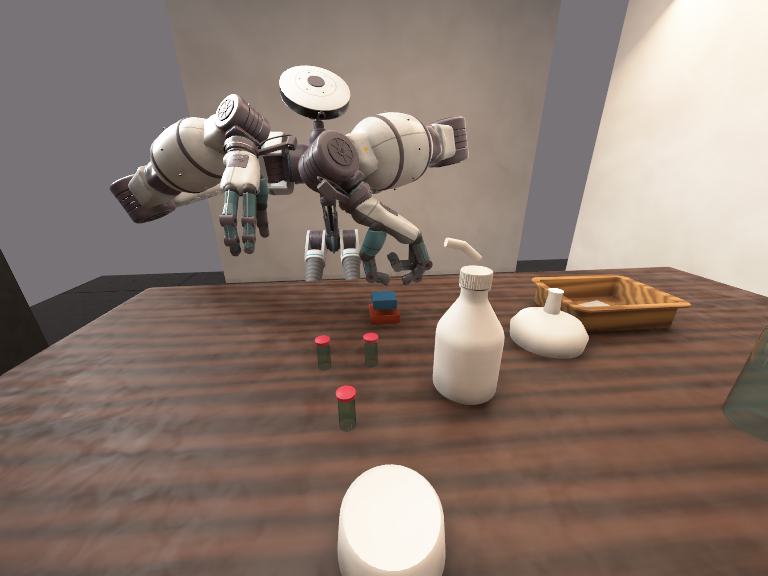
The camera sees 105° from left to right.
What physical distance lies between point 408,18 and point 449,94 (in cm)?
64.0

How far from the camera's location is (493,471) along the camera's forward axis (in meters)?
0.33

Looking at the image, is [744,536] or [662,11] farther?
[662,11]

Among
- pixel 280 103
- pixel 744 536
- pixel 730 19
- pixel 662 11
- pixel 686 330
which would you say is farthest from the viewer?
pixel 280 103

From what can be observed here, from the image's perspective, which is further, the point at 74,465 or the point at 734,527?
the point at 74,465

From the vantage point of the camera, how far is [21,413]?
416mm

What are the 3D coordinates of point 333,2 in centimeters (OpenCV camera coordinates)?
(-39.1, -221.2, 229.8)

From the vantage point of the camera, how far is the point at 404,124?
555mm

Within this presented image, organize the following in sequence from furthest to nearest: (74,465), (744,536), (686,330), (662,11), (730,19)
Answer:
(662,11)
(730,19)
(686,330)
(74,465)
(744,536)

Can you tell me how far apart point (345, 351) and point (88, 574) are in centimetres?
37.2

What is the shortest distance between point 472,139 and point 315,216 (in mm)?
1647

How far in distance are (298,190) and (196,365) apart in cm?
253.3

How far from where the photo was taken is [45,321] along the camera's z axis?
2.28m

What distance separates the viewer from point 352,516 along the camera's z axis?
24.7cm

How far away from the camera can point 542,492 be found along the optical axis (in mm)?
311

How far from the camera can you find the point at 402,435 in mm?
379

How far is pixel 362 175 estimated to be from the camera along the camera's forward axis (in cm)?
51.9

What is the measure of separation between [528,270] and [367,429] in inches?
134.77

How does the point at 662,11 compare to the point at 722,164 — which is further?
the point at 662,11

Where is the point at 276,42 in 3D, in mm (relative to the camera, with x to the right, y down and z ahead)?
(-852, -1946, 2352)

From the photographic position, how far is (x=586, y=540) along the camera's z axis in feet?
0.89

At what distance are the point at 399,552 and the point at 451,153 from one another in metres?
0.77

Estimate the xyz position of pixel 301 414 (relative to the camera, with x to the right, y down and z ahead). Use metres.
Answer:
(-0.115, 0.176, 0.412)
